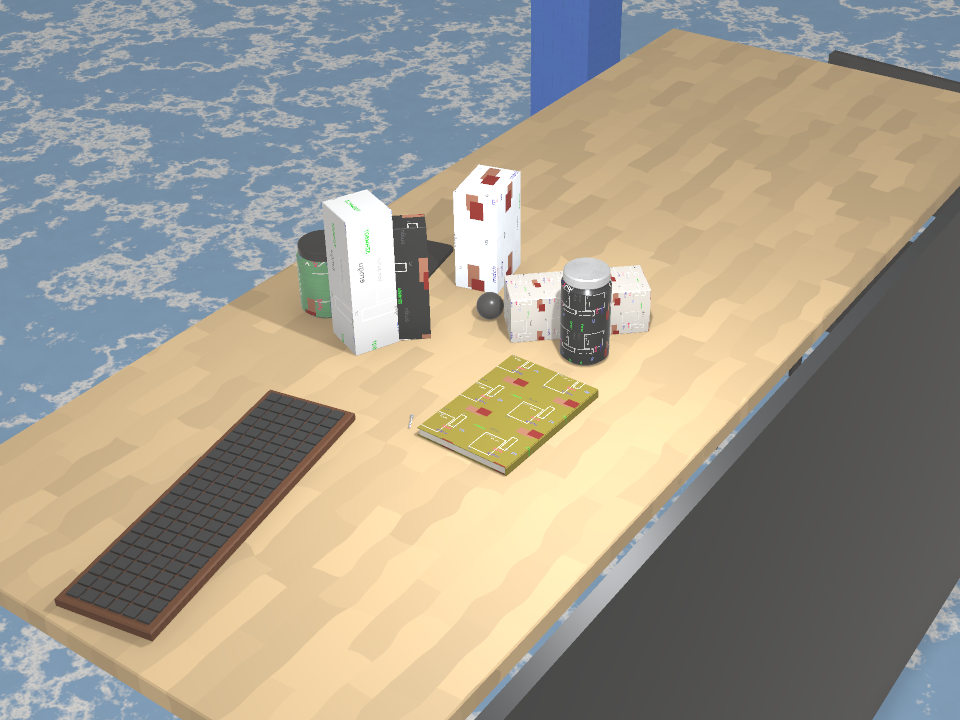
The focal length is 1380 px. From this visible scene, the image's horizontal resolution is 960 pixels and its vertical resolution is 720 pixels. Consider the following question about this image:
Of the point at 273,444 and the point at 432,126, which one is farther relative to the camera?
the point at 432,126

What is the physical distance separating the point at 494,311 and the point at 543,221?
318 mm

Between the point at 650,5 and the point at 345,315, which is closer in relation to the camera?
the point at 345,315

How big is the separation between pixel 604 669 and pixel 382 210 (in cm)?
75.8

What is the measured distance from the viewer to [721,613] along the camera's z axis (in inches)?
61.17

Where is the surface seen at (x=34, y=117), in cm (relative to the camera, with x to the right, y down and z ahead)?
(-156.7, -85.3, 485.6)

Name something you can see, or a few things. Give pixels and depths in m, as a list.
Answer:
- box [487,228]: 1.990 m
- keyboard [204,516]: 1.615 m

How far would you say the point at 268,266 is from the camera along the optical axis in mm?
3967

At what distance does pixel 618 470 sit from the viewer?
1698mm

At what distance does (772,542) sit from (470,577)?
368 mm

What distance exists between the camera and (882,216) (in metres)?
2.228

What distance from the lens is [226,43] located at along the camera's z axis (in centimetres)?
541.4

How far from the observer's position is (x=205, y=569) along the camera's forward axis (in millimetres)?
1541

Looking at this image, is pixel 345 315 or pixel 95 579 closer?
pixel 95 579

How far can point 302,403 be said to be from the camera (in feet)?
5.892

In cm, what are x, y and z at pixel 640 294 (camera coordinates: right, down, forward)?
(22.3, -9.1, 191.9)

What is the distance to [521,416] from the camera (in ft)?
5.815

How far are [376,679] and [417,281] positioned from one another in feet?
2.117
